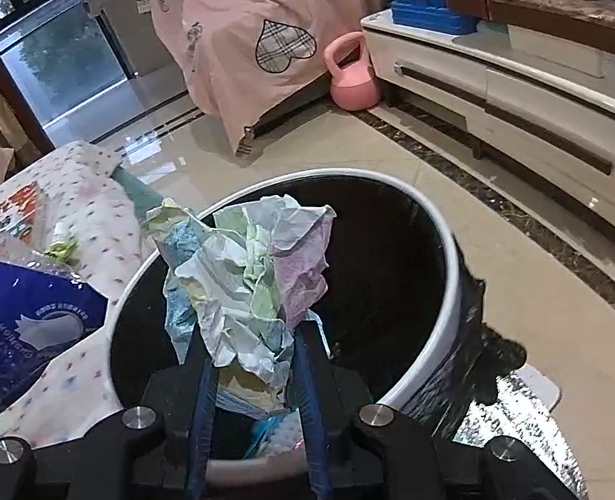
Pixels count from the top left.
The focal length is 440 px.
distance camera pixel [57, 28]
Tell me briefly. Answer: Close to 2.85 m.
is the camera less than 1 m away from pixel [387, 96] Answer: no
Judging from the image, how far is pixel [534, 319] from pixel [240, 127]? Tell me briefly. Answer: About 1.06 m apart.
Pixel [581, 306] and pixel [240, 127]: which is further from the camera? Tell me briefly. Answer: That would be pixel [240, 127].
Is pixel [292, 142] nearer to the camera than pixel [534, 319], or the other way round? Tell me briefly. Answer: Pixel [534, 319] is in front.
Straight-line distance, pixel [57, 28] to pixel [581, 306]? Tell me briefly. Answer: 3.83 m or so.
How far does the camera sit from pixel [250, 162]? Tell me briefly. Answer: I'd estimate 1.44 m.
